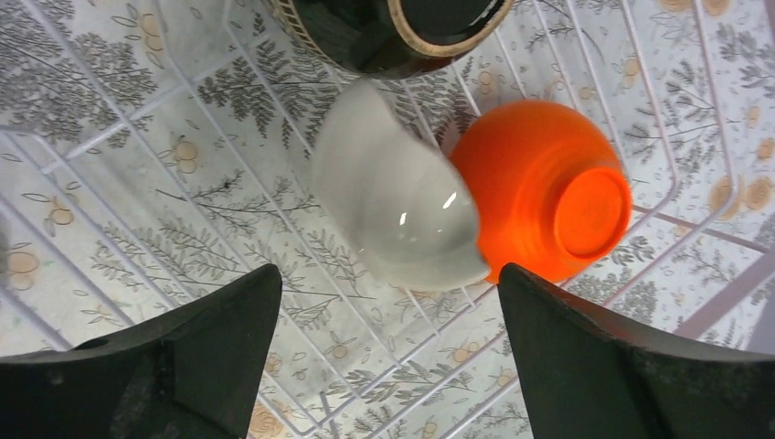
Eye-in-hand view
Input: Trimming one side off the image so that the orange bowl @ (x=534, y=155) stays in, which side goes, the right or left?
Output: left
Input: Suppose someone pokes the orange bowl @ (x=534, y=155) so it slides left in the picture; does it go toward the centre or away from the centre of the frame?
Output: toward the centre
Input: Suppose a robot must pull the dish rack @ (x=542, y=59), not push it, so it ends up further off-centre in the image. Which side of the dish rack @ (x=542, y=59) should the gripper hold, right or left?
Output: right
